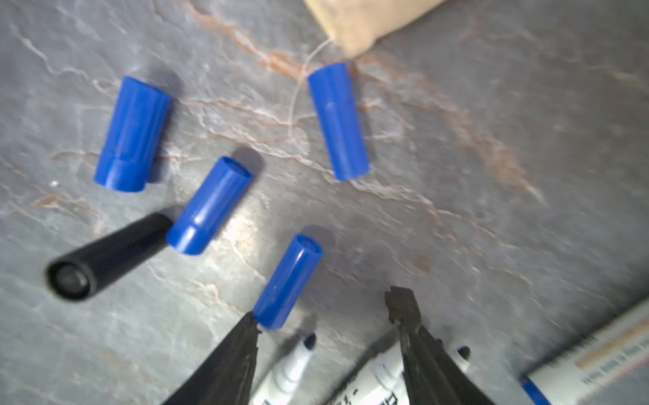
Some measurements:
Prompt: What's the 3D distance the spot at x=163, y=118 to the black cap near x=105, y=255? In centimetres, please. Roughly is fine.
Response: 4 centimetres

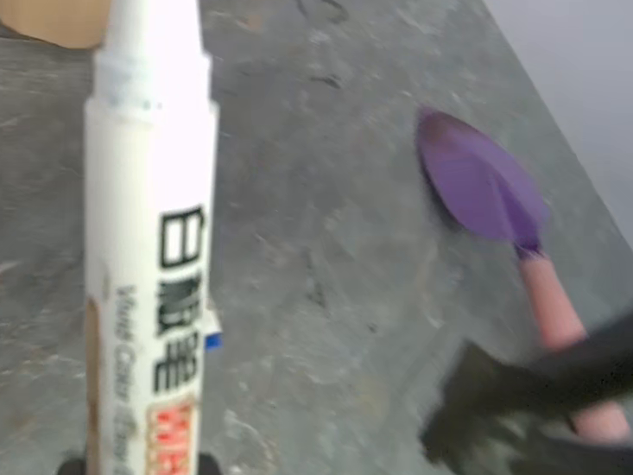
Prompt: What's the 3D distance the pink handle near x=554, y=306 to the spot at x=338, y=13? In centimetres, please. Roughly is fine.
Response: 22 centimetres

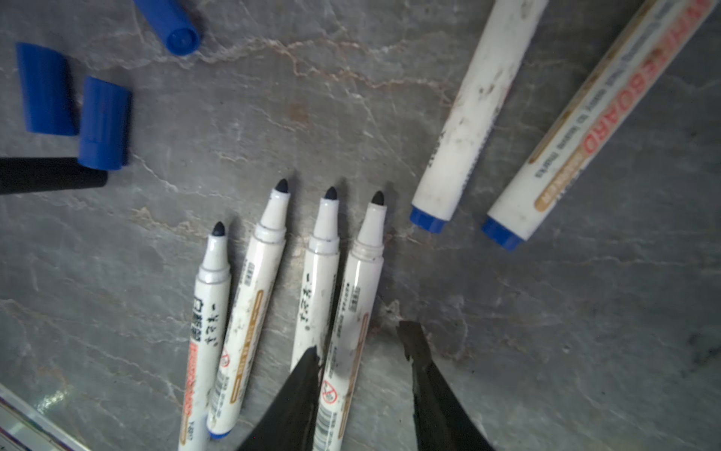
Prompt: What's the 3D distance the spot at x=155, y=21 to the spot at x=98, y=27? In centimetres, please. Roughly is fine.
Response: 4 centimetres

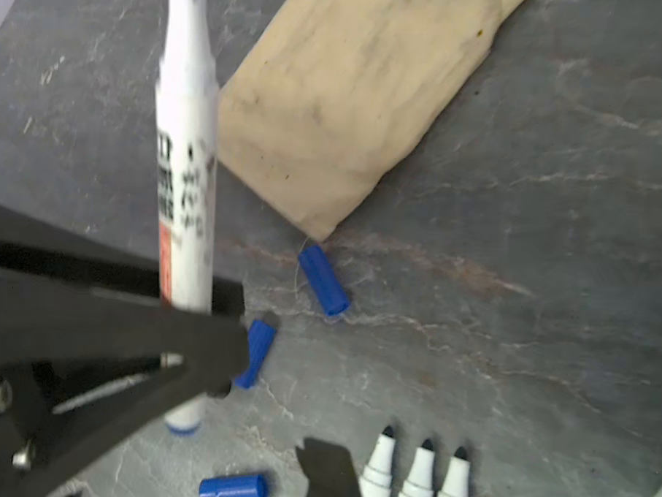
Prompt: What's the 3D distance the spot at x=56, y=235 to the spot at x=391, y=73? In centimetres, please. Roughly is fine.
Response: 21 centimetres

